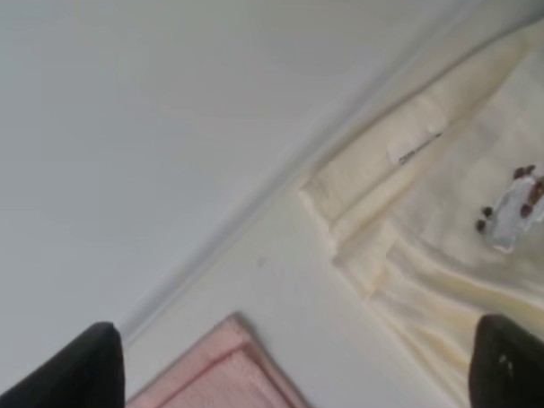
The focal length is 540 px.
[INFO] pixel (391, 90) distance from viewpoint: 23.0 cm.
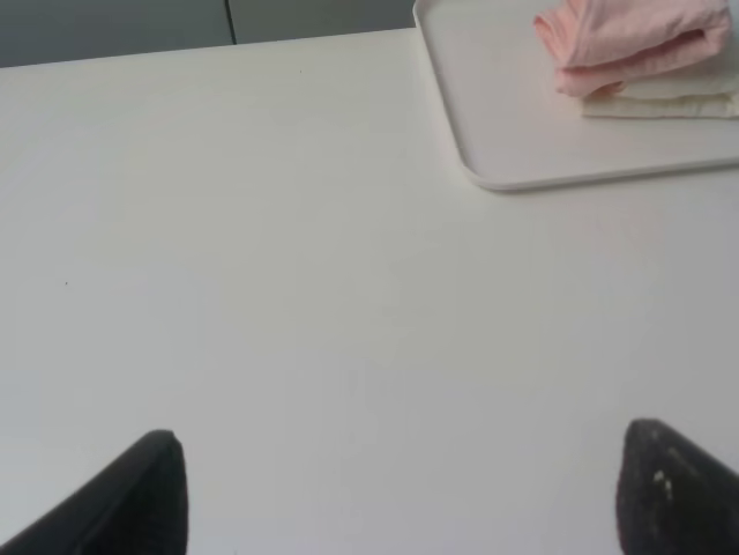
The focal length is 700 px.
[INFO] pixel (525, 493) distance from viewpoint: 36.0 cm.
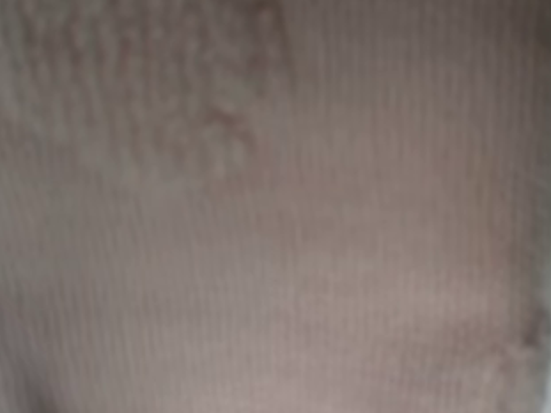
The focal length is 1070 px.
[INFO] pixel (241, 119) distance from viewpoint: 9.3 cm.
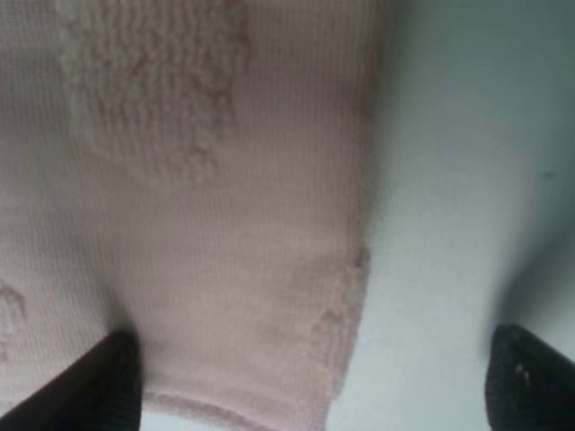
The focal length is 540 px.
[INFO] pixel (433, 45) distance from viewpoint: 8.8 cm.
